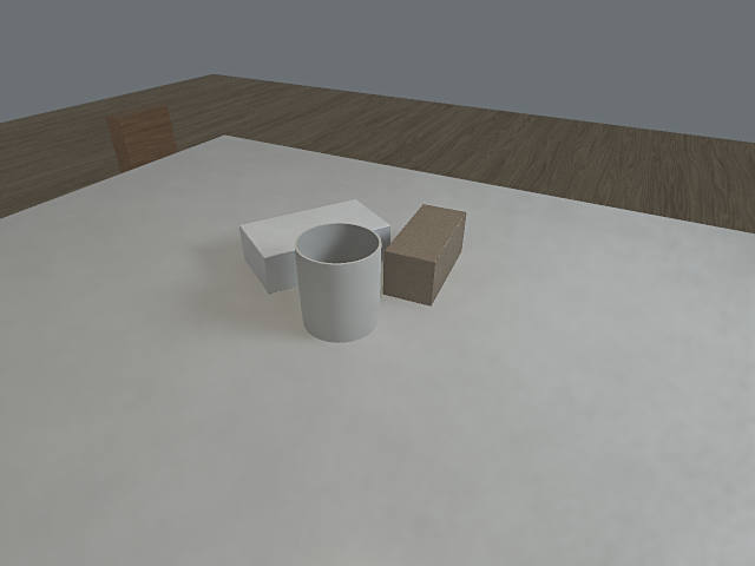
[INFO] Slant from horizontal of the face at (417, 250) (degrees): 1
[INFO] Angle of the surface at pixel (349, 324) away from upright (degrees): 2
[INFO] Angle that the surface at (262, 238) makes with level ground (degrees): 0
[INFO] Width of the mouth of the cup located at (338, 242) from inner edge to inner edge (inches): 2.8
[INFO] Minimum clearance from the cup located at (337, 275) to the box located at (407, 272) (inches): 0.8
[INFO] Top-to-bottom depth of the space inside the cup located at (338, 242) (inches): 3.2
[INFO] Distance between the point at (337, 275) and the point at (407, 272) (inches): 3.9
